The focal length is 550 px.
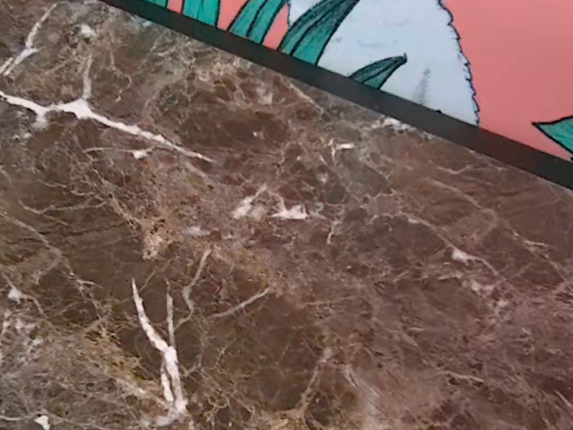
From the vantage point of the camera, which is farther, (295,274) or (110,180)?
(110,180)

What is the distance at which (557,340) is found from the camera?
287 millimetres

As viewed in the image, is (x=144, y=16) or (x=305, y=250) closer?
(x=305, y=250)

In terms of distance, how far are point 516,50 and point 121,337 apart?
0.269 m

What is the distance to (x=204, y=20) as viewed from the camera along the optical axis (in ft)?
1.465

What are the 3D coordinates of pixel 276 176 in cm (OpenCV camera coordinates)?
(-0.8, -1.8, 34.2)

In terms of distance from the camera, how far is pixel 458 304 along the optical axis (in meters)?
0.298

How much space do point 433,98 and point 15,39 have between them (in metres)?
0.295

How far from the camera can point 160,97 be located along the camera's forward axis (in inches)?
14.86

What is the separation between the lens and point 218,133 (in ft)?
1.184

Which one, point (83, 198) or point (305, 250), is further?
point (83, 198)

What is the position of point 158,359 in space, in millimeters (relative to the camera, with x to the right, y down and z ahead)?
(-68, 72, 280)

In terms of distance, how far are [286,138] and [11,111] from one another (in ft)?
0.609

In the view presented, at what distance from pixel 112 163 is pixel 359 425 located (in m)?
0.211

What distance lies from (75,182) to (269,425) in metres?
0.186

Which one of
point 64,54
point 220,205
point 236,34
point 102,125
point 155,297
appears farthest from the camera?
point 236,34

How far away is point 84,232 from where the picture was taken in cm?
32.2

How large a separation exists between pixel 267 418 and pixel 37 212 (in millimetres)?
184

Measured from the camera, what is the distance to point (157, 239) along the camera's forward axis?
1.048 ft

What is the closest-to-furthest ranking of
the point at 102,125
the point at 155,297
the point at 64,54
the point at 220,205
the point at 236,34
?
1. the point at 155,297
2. the point at 220,205
3. the point at 102,125
4. the point at 64,54
5. the point at 236,34

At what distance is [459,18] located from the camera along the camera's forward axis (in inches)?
13.89

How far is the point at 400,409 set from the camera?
0.266 meters

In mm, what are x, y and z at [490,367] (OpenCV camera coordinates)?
(101, 73, 279)
